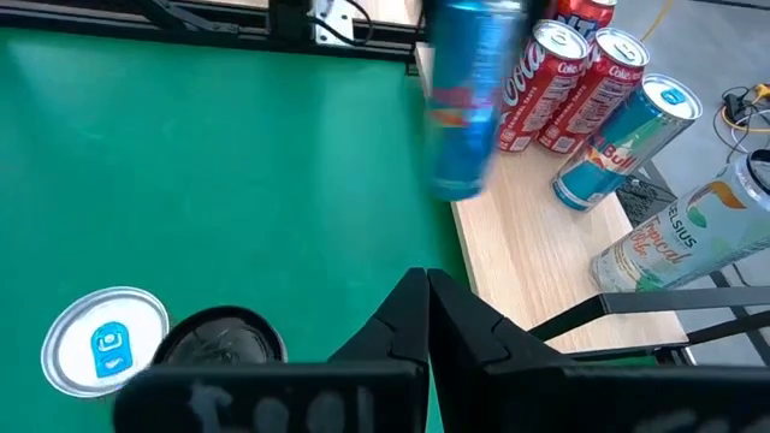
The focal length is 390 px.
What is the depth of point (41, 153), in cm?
37.1
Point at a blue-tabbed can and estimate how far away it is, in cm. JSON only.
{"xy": [479, 25], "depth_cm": 20.7}
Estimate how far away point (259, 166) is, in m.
0.417
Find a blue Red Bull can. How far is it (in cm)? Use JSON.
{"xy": [662, 108], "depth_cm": 30.5}
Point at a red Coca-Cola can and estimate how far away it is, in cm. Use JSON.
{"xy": [549, 70], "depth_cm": 34.1}
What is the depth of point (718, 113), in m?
2.292
